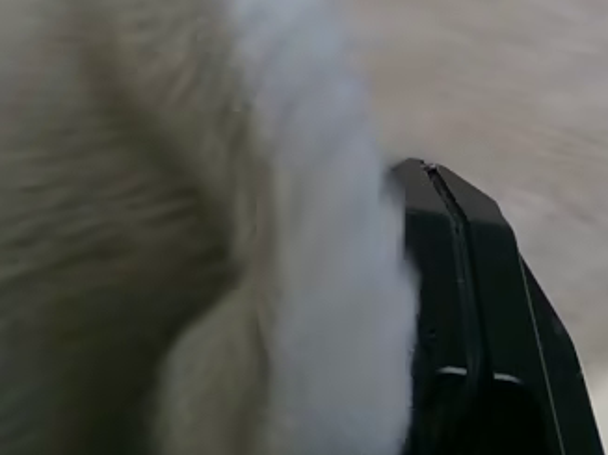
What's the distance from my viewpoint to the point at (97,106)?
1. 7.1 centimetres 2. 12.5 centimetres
2. 12.5 centimetres
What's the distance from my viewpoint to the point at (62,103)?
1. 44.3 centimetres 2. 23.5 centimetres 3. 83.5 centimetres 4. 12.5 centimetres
4. 12.5 centimetres
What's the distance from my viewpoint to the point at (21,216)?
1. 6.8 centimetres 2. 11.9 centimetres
2. 11.9 centimetres
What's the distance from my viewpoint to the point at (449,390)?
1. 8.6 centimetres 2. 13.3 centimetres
1. 8.6 centimetres
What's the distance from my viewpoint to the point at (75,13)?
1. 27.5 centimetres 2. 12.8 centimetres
2. 12.8 centimetres
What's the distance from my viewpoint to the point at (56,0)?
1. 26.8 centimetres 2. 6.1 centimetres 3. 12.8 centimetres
3. 12.8 centimetres
